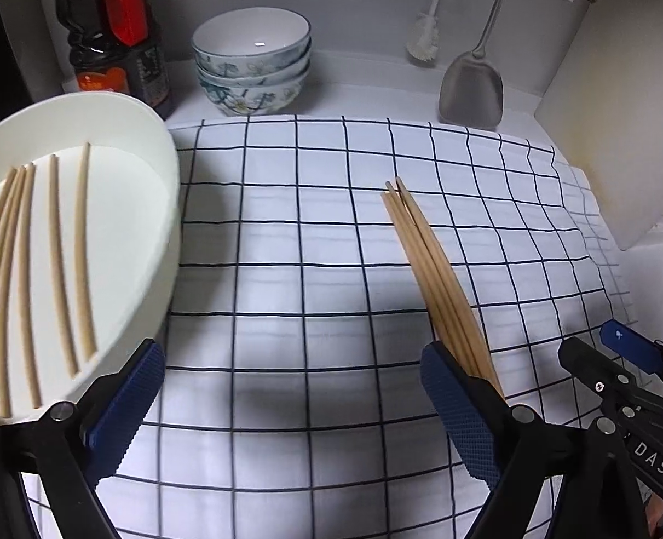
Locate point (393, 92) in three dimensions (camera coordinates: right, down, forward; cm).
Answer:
(8.8, -23.2, 39.9)

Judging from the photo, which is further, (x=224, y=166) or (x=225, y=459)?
(x=224, y=166)

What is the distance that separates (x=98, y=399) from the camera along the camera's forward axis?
6.8 centimetres

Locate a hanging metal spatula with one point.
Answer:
(471,92)

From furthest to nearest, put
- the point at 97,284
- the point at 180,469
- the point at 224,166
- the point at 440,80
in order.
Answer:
the point at 440,80, the point at 224,166, the point at 97,284, the point at 180,469

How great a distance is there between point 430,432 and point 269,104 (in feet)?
1.011

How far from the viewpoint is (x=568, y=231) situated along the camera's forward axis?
0.317 meters

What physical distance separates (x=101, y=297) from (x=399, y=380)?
208 mm

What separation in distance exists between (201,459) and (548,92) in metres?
0.637

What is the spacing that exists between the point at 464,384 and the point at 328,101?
36.2 cm

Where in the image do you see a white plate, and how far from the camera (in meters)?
(129, 213), 0.218 meters

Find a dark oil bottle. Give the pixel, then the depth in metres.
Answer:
[107, 10], 0.181 metres

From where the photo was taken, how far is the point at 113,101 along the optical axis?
207mm

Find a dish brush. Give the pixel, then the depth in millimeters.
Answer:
(425, 43), 337 millimeters

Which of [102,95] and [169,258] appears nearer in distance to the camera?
[169,258]

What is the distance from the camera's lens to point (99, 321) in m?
0.176

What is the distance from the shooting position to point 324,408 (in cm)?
20.1

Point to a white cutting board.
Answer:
(633, 131)

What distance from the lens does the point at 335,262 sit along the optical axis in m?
0.254

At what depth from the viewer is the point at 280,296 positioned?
23.3cm

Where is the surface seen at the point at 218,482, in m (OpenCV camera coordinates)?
(-0.063, 0.129, 0.164)

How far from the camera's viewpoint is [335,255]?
257 mm
